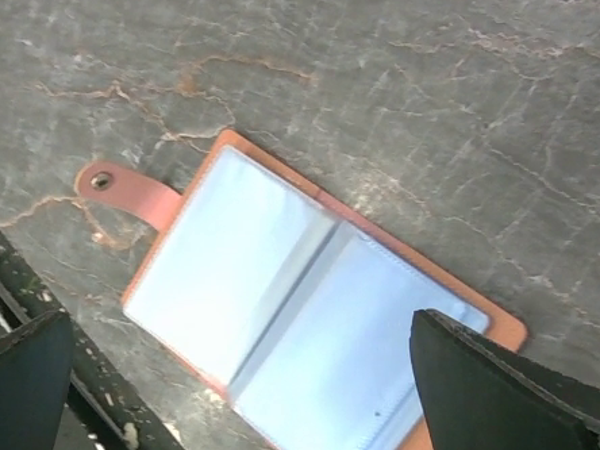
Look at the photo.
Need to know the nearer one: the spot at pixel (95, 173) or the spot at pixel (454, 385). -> spot at pixel (454, 385)
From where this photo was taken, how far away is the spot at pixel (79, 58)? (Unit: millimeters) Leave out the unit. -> 325
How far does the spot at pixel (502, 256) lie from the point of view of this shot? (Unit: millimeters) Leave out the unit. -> 233
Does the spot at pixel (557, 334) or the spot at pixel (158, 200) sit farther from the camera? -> spot at pixel (158, 200)
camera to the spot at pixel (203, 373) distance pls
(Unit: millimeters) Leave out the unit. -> 263
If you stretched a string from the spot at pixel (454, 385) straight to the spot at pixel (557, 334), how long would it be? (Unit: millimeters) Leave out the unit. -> 120
